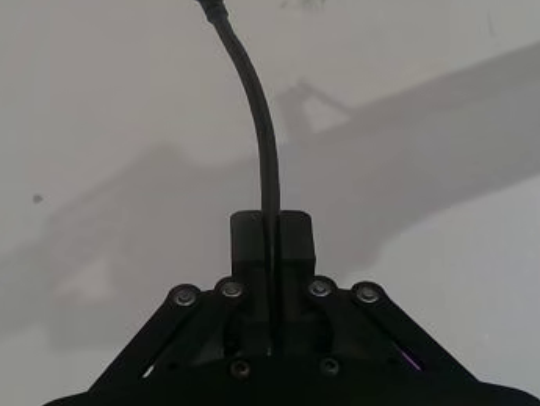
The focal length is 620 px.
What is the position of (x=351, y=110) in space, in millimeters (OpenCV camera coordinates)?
(42, -48, 320)

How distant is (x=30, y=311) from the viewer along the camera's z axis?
305 millimetres

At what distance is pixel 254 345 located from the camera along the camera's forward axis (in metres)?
0.148

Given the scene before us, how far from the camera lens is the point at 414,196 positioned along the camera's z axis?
289 mm

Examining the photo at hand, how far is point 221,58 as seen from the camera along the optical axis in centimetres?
35.9

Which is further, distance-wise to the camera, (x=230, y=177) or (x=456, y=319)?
(x=230, y=177)

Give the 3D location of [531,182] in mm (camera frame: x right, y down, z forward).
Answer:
(117, -9, 279)

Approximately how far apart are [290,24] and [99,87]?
0.122m

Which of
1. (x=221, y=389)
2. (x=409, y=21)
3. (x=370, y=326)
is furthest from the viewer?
(x=409, y=21)

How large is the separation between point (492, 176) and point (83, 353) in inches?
8.12

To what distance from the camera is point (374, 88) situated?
32.3 centimetres

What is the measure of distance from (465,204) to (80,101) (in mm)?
230

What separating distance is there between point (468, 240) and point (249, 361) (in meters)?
0.175

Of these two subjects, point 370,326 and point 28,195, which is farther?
point 28,195

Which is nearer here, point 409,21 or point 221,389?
point 221,389

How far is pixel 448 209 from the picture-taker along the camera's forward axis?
11.11 inches

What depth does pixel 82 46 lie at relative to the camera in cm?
39.4

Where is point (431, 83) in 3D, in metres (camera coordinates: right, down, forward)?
(0.083, -0.061, 0.317)

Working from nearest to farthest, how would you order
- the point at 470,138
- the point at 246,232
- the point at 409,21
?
1. the point at 246,232
2. the point at 470,138
3. the point at 409,21

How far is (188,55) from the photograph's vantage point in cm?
36.6

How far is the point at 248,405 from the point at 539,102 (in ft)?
0.796

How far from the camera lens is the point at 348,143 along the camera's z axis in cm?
31.1
